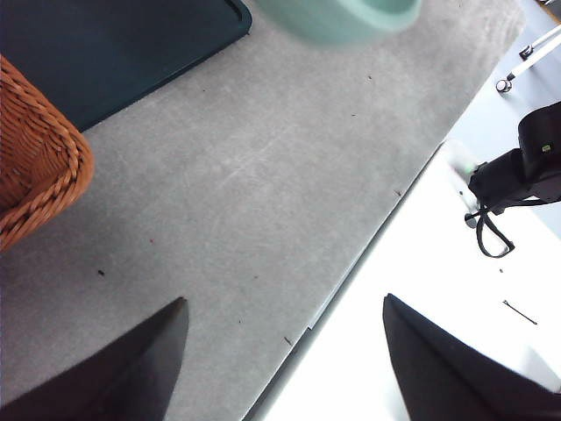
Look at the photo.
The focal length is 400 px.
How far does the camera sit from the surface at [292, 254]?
around 370 mm

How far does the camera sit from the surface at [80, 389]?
around 75 mm

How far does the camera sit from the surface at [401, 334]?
around 103 mm

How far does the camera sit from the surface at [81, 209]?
around 304 mm

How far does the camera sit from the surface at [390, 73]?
around 533 mm

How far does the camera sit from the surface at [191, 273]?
around 323 mm

